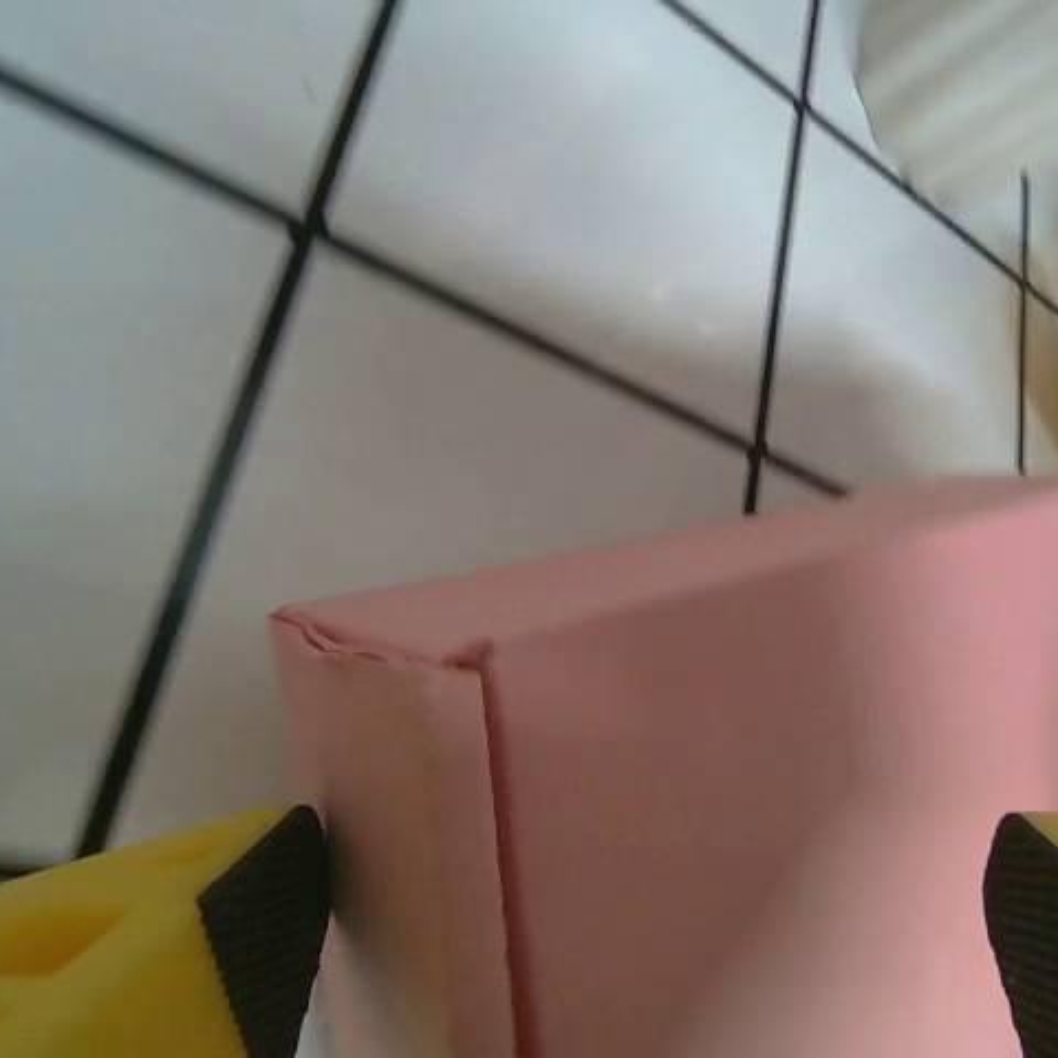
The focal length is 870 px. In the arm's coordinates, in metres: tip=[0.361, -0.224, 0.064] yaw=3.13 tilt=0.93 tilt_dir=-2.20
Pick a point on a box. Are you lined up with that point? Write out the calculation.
Box: at (785, 728)
Spot straight below the gripper: (661, 851)
Error right in the picture ≈ 0.017 m
Error up in the picture ≈ 0.013 m
Picture right, in the arm's axes = (cos(yaw), sin(yaw)) = (cos(3.13), sin(3.13)) = (-1.000, 0.012)
Picture up, in the arm's axes = (-sin(yaw), cos(yaw)) = (-0.012, -1.000)
Move = error right · picture right + error up · picture up = 0.017 · (-1.000, 0.012) + 0.013 · (-0.012, -1.000) = (-0.017, -0.013) m
New position = tip + move = (0.361, -0.224) + (-0.017, -0.013) = (0.344, -0.237) m
Distance to move = √((-0.017)² + (-0.013)²) = 0.021 m
Lined up (within 0.02 m)? 0.021 ≥ 0.02, so no
